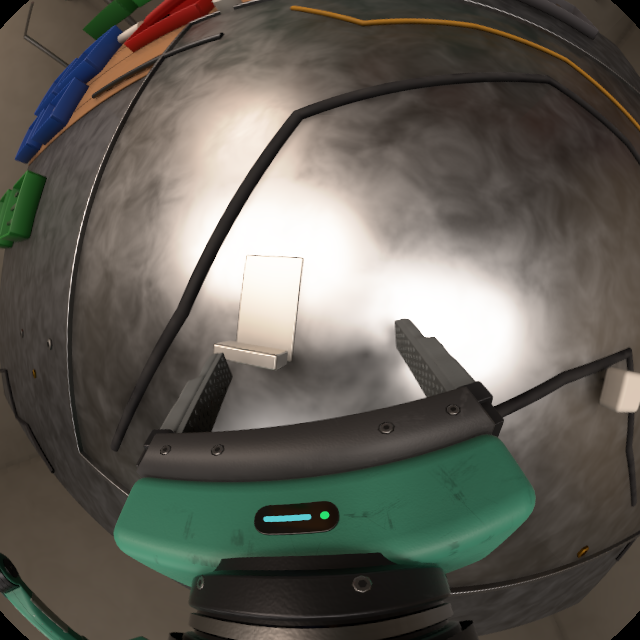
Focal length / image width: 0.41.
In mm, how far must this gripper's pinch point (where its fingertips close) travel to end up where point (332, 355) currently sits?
51

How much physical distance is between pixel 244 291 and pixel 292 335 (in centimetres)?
5.8

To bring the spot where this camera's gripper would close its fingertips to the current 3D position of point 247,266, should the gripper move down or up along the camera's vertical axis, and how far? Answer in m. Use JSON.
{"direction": "up", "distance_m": 0.067}

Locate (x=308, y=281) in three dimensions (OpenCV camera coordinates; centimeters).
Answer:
(-0.9, -3.2, 21.3)

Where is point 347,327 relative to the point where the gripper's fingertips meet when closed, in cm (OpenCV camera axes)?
(2.9, -1.3, 4.4)

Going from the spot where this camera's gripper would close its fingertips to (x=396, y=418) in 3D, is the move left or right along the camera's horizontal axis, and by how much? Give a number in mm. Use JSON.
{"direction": "right", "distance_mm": 29}

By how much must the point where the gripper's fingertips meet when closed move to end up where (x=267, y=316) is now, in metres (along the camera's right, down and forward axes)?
(-0.038, -0.022, 0.054)

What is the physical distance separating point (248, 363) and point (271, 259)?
9.1 cm

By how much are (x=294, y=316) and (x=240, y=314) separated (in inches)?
1.97

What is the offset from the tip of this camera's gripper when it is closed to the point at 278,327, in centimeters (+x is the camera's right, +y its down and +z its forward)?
(-2.8, -1.3, 5.2)

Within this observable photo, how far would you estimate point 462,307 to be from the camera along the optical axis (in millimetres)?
189

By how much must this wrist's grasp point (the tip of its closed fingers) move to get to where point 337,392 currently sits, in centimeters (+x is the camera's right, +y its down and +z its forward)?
(2.1, 4.1, 4.6)

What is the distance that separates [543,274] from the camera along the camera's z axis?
172 mm

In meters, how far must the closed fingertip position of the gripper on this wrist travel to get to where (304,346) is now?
0.052

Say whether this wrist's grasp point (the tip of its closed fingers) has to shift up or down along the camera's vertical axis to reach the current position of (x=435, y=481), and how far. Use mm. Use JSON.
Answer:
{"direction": "down", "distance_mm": 17}

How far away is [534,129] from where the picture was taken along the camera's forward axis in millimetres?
163

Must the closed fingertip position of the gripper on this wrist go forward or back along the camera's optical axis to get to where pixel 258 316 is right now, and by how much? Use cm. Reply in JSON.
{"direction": "forward", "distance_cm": 5.6}

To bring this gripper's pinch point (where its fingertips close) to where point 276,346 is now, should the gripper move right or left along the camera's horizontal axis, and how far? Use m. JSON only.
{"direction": "left", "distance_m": 0.030}

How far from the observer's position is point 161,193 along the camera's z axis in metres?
0.247

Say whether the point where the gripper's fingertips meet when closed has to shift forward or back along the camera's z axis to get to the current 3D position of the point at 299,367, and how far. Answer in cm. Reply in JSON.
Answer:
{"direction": "forward", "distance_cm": 5.2}
